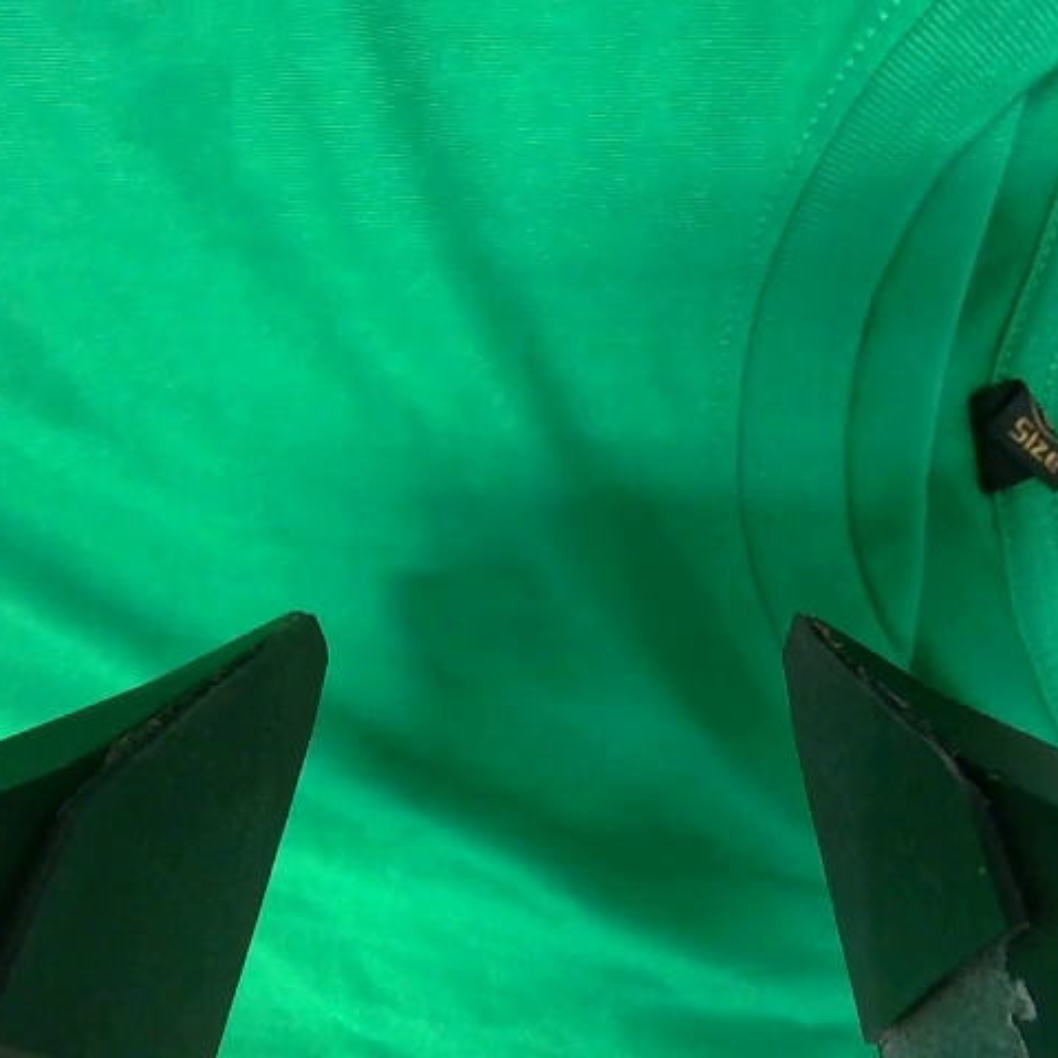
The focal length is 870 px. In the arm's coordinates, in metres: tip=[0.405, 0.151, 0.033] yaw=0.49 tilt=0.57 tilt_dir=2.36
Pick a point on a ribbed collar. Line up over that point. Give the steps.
Ribbed collar: at (876, 375)
Where the gripper would land: (572, 600)
Offset right in the picture ≈ 0.051 m
Offset up in the picture ≈ 0.044 m
Picture right, in the arm's axes = (cos(yaw), sin(yaw)) = (cos(0.49), sin(0.49)) = (0.882, 0.471)
Picture up, in the arm's axes = (-sin(yaw), cos(yaw)) = (-0.471, 0.882)
Move = offset right × picture right + offset up × picture up = 0.051 × (0.882, 0.471) + 0.044 × (-0.471, 0.882) = (0.024, 0.063) m
Goal = tip + move = (0.405, 0.151) + (0.024, 0.063) = (0.429, 0.214) m
Length of the move = √(0.024² + 0.063²) = 0.067 m
Lined up before the move (within 0.02 m)? 0.067 ≥ 0.02, so no
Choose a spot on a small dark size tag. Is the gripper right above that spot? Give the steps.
Small dark size tag: at (1023, 433)
Where the gripper would land: (572, 600)
Offset right in the picture ≈ 0.074 m
Offset up in the picture ≈ 0.037 m
Picture right, in the arm's axes = (cos(yaw), sin(yaw)) = (cos(0.49), sin(0.49)) = (0.882, 0.471)
Picture up, in the arm's axes = (-sin(yaw), cos(yaw)) = (-0.471, 0.882)
Move = offset right × picture right + offset up × picture up = 0.074 × (0.882, 0.471) + 0.037 × (-0.471, 0.882) = (0.048, 0.067) m
Goal = tip + move = (0.405, 0.151) + (0.048, 0.067) = (0.453, 0.218) m
Length of the move = √(0.048² + 0.067²) = 0.082 m
Lined up (within 0.02 m)? 0.082 ≥ 0.02, so no
